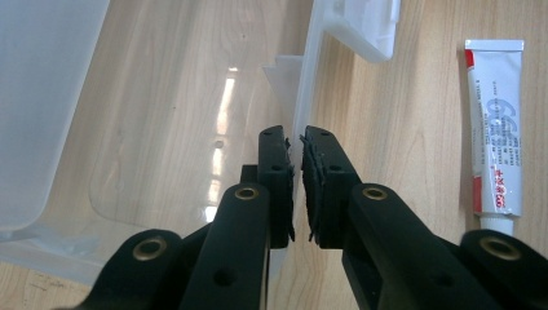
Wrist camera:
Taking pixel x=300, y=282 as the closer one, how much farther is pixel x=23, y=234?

4.6 centimeters farther.

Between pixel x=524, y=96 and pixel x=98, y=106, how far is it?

Estimated: 32.5 centimeters.

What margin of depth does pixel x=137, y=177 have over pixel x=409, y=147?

By about 3.4 centimeters.

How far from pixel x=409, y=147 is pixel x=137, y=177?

approx 20.5 centimeters

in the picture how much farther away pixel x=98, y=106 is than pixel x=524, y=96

by 6.2 centimeters

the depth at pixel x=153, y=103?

Depth: 23.5 centimeters.

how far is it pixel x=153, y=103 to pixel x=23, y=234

Close to 15.3 centimeters.

